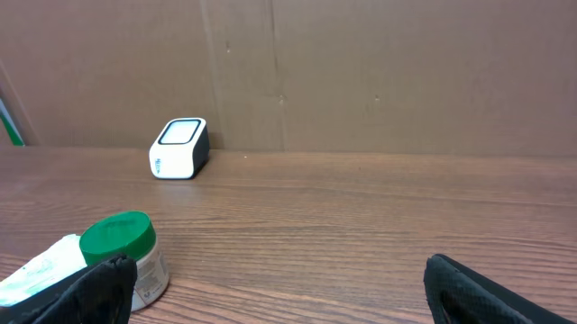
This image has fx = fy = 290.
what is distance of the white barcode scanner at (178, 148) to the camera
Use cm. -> roughly 55.1 cm
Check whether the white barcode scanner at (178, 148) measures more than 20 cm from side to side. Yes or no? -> no
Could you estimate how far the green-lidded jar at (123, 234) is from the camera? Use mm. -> roughly 285 mm
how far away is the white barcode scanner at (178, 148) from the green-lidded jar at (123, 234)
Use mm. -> roughly 285 mm
